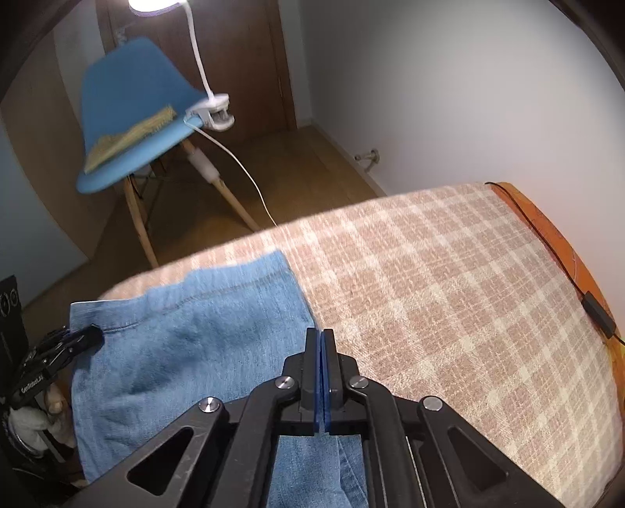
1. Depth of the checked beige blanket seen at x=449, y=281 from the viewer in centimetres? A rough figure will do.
19
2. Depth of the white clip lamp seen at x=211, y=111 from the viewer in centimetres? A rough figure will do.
40
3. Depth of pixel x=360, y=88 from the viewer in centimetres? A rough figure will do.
63
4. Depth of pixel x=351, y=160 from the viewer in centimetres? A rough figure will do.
91
